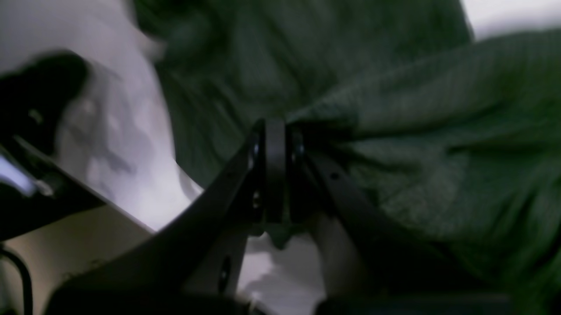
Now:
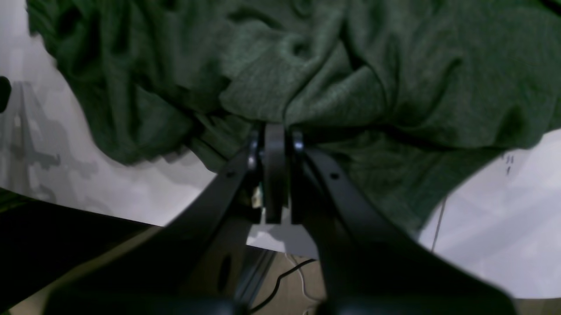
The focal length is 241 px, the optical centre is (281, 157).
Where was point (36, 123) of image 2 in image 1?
[116, 121]
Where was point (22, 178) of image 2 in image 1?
[80, 165]
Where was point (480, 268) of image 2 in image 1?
out of view
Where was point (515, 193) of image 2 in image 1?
out of view
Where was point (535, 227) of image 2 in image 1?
out of view
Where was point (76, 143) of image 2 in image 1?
[157, 161]
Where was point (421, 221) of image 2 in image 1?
out of view
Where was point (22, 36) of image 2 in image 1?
[128, 25]
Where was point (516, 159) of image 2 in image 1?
out of view
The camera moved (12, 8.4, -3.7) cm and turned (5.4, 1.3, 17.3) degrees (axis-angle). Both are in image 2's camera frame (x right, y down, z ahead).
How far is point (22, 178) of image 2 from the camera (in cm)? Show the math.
In image 1: (80, 165)
Lens distortion: small
Corrected for the turn = (80, 165) rotated by (-5.4, -1.3, -17.3) degrees = (82, 251)
Disparity in y = 251 - 178 = 73 px
Pixels from centre = 251 - 157 = 94 px
Depth = (focal length · move down - pixels from centre · move ahead) / disparity = (241 · 8.4 - 94 · (-3.7)) / 73 = (2024.4 - (-347.8)) / 73 = 2372.2 / 73 = 32.5 cm
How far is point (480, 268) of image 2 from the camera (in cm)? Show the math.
In image 1: out of view, so can't triangulate
Depth ≈ 21.0 cm
